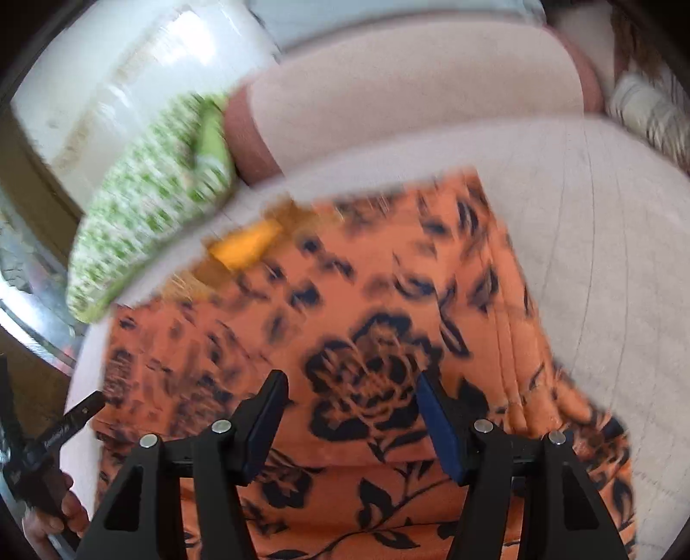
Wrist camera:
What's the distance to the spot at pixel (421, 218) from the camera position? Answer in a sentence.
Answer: The estimated depth of the spot at pixel (421, 218) from the camera is 17 centimetres.
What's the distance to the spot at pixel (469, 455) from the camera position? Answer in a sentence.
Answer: The estimated depth of the spot at pixel (469, 455) from the camera is 6 centimetres.
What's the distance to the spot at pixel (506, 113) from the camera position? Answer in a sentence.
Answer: The estimated depth of the spot at pixel (506, 113) from the camera is 32 centimetres.
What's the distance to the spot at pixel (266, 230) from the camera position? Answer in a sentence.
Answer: The estimated depth of the spot at pixel (266, 230) from the camera is 25 centimetres.
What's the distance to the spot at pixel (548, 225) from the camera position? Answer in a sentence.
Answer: The estimated depth of the spot at pixel (548, 225) from the camera is 16 centimetres.
